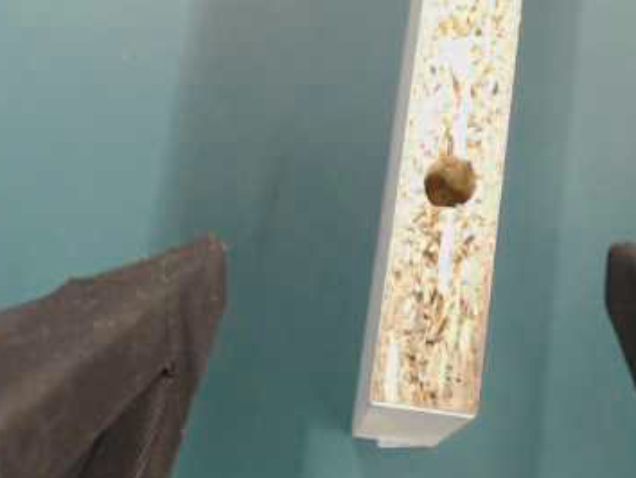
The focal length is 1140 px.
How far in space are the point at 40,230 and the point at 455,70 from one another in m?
0.088

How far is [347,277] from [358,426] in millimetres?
32

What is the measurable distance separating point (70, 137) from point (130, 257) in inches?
1.03

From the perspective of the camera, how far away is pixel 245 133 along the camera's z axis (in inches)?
8.75

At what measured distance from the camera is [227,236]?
8.57 inches

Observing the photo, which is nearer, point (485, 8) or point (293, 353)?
point (485, 8)

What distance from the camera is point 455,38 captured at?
174 millimetres

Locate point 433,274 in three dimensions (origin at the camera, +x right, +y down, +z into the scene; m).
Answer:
(0.017, 0.005, 0.165)

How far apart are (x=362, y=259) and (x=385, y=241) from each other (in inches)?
1.53

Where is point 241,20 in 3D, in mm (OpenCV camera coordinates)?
(-15, -43, 227)

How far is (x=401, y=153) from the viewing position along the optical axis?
173 mm

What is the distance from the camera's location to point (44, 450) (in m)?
0.102

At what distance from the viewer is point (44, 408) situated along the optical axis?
4.00 inches

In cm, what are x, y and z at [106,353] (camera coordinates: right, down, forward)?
(-2.1, 1.1, 11.7)

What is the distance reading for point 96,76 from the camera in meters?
0.224

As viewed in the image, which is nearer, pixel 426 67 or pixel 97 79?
pixel 426 67

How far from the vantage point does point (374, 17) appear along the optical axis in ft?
0.749

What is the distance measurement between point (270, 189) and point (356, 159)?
0.058 feet

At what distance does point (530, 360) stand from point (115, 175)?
0.086 metres

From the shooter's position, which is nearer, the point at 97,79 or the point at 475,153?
the point at 475,153

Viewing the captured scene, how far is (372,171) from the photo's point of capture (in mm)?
222
